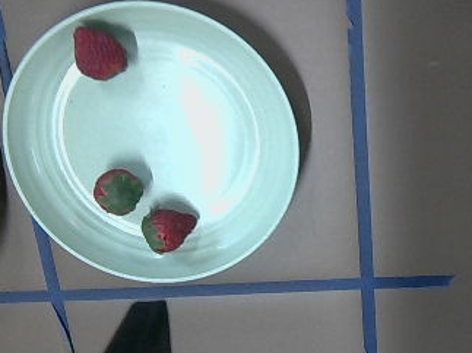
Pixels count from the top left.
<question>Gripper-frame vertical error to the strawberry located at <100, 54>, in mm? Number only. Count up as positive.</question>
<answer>43</answer>
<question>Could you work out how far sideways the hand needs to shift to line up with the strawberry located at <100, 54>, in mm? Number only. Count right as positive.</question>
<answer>-157</answer>
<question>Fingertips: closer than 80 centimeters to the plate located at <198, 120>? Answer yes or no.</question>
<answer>Yes.</answer>
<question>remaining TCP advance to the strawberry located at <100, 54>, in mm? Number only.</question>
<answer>276</answer>
